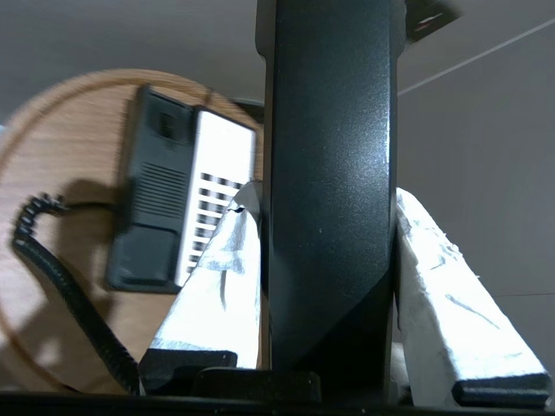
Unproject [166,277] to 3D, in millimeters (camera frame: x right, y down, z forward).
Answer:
(-121, 76, 411)

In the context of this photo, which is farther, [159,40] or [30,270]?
[159,40]

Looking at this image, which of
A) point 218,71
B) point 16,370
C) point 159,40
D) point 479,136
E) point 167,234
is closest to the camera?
point 16,370

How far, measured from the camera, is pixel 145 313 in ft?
1.36

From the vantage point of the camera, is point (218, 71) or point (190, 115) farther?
point (218, 71)

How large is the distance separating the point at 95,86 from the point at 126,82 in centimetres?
3.6

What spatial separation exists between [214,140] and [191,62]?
21.1cm

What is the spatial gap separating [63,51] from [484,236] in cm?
82.3

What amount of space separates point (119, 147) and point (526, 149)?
73.7 centimetres

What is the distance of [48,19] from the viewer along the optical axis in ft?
1.45

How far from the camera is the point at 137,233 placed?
395mm

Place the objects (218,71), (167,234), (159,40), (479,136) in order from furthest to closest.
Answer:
(479,136), (218,71), (159,40), (167,234)

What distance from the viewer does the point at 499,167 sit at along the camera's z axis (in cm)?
76.1

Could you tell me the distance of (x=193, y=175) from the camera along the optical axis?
0.43m

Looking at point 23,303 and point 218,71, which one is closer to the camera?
point 23,303

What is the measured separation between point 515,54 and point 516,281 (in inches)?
18.03

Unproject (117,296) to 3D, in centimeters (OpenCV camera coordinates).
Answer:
(-17.0, 9.4, 40.0)

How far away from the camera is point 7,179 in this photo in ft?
1.17

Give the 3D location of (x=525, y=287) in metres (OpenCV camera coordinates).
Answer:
(0.491, 0.157, 0.719)

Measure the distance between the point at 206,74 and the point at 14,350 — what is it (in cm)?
48.7

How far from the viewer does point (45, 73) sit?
1.773ft

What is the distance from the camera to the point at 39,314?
1.154 ft

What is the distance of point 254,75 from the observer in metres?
0.68
